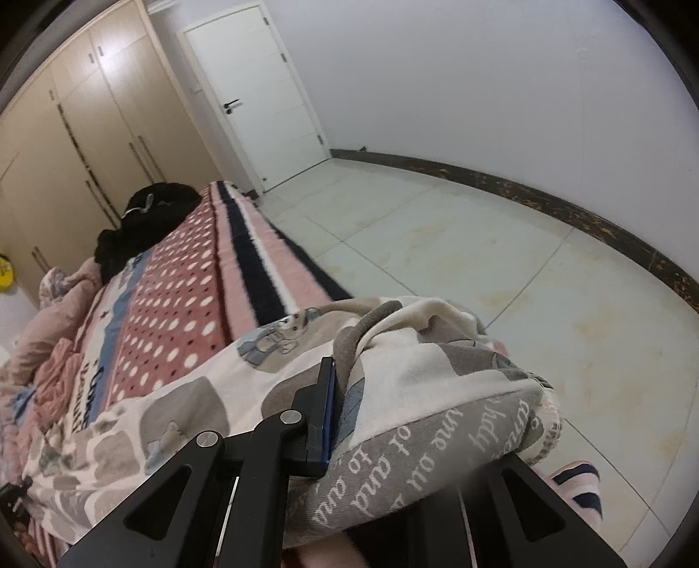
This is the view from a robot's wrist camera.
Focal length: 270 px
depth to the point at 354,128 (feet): 6.3
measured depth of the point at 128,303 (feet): 1.6
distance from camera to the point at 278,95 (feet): 6.6
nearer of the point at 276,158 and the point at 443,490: point at 443,490
